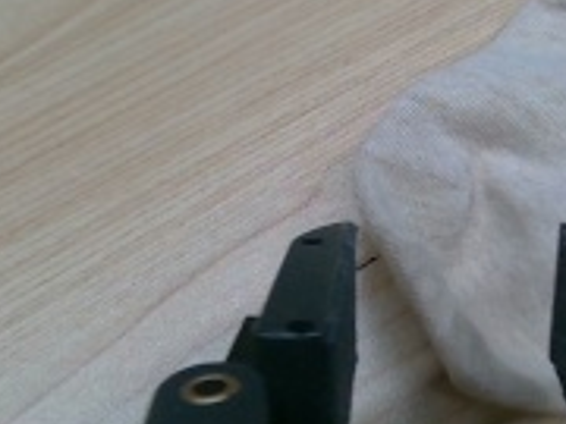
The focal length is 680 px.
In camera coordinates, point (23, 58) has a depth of 7.2 inches.
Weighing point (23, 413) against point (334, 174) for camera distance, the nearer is point (23, 413).
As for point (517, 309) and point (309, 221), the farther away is point (309, 221).
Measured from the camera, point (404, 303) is 5.4 inches away.
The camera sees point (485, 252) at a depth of 4.8 inches.
